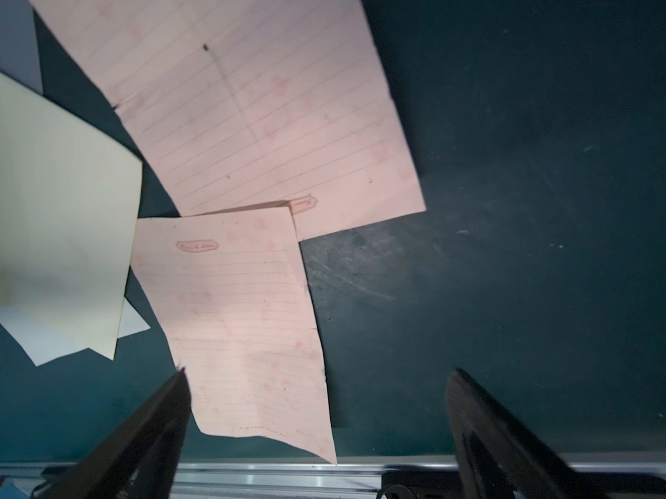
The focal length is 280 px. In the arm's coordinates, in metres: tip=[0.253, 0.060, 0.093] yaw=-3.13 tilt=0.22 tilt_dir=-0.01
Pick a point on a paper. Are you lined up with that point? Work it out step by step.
Paper: at (218, 267)
Where the gripper would land: (346, 255)
Offset right in the picture: about -0.088 m
Offset up in the picture: about -0.021 m
Picture right, in the arm's axes = (cos(yaw), sin(yaw)) = (cos(-3.13), sin(-3.13)) = (-1.000, -0.012)
Picture up, in the arm's axes = (-sin(yaw), cos(yaw)) = (0.012, -1.000)
Move = offset right * picture right + offset up * picture up = -0.088 * (-1.000, -0.012) + (-0.021) * (0.012, -1.000) = (0.088, 0.022) m
New position = tip + move = (0.253, 0.060) + (0.088, 0.022) = (0.341, 0.082) m
Length of the move = sqrt(0.088^2 + 0.022^2) = 0.091 m
Lined up (within 0.02 m)? 0.091 >= 0.02, so no
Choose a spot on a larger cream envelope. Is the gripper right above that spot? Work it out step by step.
Larger cream envelope: at (25, 187)
Where the gripper would land: (346, 255)
Offset right in the picture: about -0.236 m
Offset up in the picture: about 0.023 m
Picture right, in the arm's axes = (cos(yaw), sin(yaw)) = (cos(-3.13), sin(-3.13)) = (-1.000, -0.012)
Picture up, in the arm's axes = (-sin(yaw), cos(yaw)) = (0.012, -1.000)
Move = offset right * picture right + offset up * picture up = -0.236 * (-1.000, -0.012) + 0.023 * (0.012, -1.000) = (0.236, -0.020) m
New position = tip + move = (0.253, 0.060) + (0.236, -0.020) = (0.489, 0.040) m
Length of the move = sqrt(0.236^2 + (-0.020)^2) = 0.237 m
Lined up (within 0.02 m)? 0.237 >= 0.02, so no
